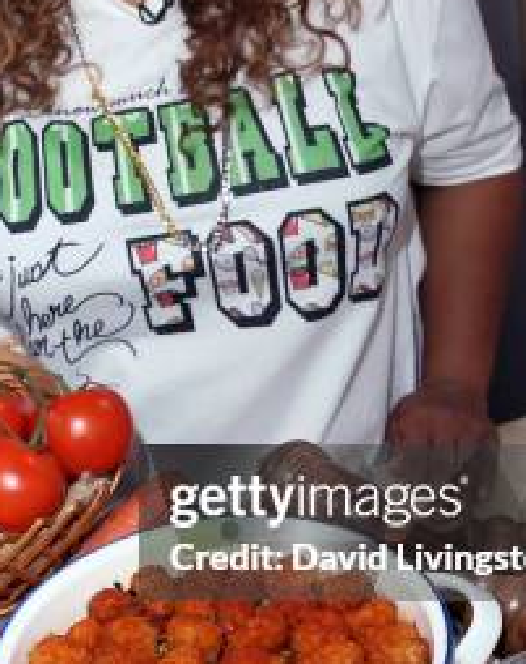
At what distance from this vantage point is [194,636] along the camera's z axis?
0.78 metres

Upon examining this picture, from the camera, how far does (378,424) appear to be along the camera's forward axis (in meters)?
1.50

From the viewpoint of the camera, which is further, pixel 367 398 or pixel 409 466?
pixel 367 398

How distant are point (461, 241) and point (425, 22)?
0.27 meters

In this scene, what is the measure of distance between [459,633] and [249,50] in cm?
66

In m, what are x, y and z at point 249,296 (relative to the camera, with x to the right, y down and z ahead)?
(-0.01, -0.03, 1.37)

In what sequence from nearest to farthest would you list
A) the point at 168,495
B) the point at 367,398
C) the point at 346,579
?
the point at 346,579 < the point at 168,495 < the point at 367,398

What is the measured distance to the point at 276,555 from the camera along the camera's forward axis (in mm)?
857

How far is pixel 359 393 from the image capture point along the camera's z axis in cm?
147

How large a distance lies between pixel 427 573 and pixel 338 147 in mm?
606

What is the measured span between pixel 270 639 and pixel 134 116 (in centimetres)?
67

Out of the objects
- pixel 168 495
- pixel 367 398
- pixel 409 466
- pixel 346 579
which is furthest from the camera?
pixel 367 398

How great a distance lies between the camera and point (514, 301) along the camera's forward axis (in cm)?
293

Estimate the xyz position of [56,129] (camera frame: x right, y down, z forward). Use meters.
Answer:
(-0.19, -0.19, 1.34)

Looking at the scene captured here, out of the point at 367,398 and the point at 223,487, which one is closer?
the point at 223,487

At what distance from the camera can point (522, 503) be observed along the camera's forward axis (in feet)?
3.40

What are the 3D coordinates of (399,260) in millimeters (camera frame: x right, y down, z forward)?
(139, -74, 1499)

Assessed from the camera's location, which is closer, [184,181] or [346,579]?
[346,579]

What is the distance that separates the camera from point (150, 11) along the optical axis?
137 cm

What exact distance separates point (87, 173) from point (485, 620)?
2.21 feet

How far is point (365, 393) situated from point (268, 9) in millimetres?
396

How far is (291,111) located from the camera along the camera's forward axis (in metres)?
1.38

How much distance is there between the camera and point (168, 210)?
1334 millimetres
